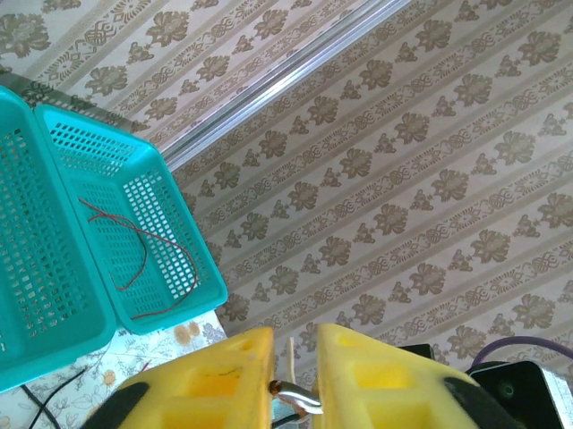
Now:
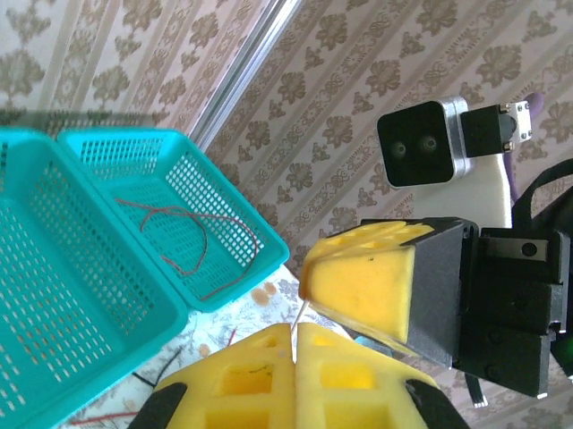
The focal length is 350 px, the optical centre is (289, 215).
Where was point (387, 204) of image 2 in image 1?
[329, 276]
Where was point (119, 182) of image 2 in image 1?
[75, 175]
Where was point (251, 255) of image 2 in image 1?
[187, 288]
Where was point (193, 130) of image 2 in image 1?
[165, 150]
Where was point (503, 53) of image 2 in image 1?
[455, 176]
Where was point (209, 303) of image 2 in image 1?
[138, 324]
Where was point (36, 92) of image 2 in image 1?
[30, 59]
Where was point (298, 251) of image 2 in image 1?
[230, 299]
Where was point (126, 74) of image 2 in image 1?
[127, 77]
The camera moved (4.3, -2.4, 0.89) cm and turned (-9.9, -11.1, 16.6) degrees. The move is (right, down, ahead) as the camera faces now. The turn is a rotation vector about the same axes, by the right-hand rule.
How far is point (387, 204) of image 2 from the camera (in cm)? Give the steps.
Same point in image 1: (329, 276)
Lens distortion: small
With the camera's turn undone = (329, 276) rotated by (9.9, 11.1, -16.6) degrees = (406, 193)
Disparity in x = 406 - 387 = 19 px
Pixels from centre = 406 - 289 = 117 px
Depth = (focal length * move right - pixels from centre * move ahead) / disparity = (350 * 4.3 - 117 * 0.89) / 19 = (1505 - 104.13) / 19 = 1400.87 / 19 = 73.7 cm
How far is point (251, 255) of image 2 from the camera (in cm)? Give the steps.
Same point in image 1: (187, 288)
Lens distortion: small
With the camera's turn undone = (187, 288) rotated by (9.9, 11.1, -16.6) degrees = (273, 241)
Disparity in x = 273 - 251 = 22 px
Pixels from centre = 273 - 289 = -16 px
Depth = (focal length * move right - pixels from centre * move ahead) / disparity = (350 * 4.3 - (-16) * 0.89) / 22 = (1505 - (-14.24)) / 22 = 1519.24 / 22 = 69.1 cm
